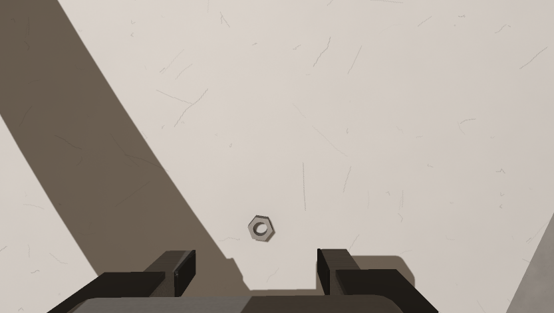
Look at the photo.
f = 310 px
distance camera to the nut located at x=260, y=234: 0.181 metres.
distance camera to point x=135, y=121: 0.183 metres.
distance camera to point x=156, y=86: 0.183 metres.
